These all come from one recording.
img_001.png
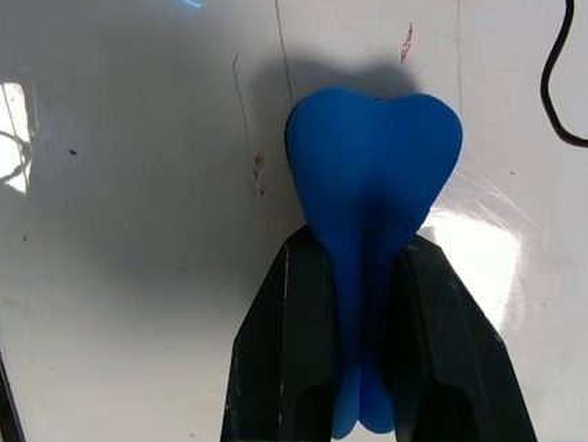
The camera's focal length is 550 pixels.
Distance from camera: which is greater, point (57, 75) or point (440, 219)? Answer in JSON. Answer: {"answer": "point (440, 219)"}
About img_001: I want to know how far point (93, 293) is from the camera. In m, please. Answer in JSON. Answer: {"answer_m": 0.127}
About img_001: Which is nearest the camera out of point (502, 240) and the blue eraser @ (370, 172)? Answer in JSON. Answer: {"answer": "blue eraser @ (370, 172)"}
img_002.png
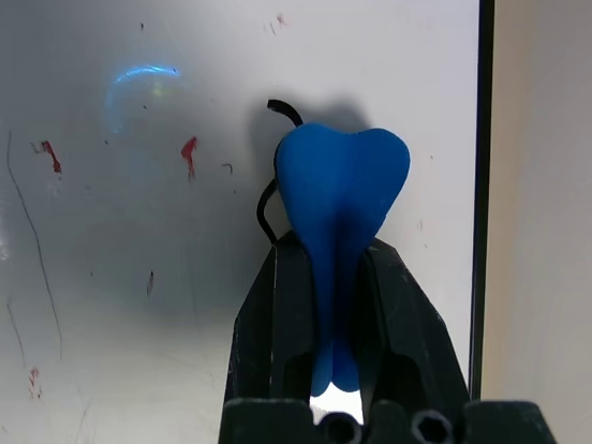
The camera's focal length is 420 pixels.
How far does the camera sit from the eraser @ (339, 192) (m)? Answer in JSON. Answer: {"answer_m": 0.111}
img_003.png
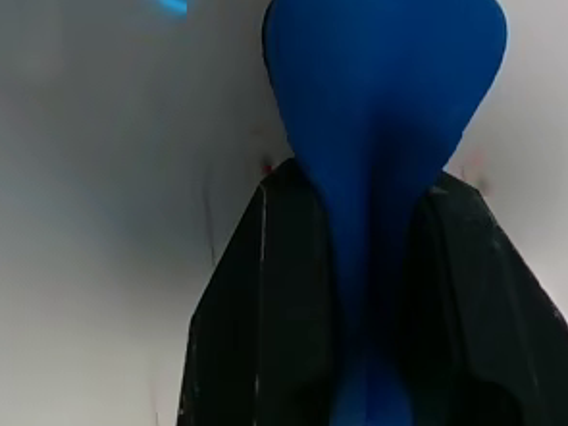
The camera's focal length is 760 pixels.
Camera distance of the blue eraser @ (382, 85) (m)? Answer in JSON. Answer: {"answer_m": 0.107}
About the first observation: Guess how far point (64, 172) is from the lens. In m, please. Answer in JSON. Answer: {"answer_m": 0.117}
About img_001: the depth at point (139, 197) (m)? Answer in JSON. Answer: {"answer_m": 0.121}
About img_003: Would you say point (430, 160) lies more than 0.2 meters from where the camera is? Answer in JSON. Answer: {"answer": false}
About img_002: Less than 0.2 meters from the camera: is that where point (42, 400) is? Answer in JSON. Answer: {"answer": true}
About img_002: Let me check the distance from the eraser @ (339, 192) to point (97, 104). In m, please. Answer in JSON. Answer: {"answer_m": 0.068}
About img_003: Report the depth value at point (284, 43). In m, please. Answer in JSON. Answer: {"answer_m": 0.107}
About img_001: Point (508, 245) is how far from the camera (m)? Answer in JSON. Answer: {"answer_m": 0.138}
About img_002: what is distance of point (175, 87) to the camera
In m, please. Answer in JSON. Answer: {"answer_m": 0.117}
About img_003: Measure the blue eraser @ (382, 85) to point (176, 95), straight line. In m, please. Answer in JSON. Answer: {"answer_m": 0.035}
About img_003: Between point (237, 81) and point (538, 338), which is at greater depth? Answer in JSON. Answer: {"answer": "point (237, 81)"}
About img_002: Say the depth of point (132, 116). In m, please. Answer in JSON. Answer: {"answer_m": 0.114}
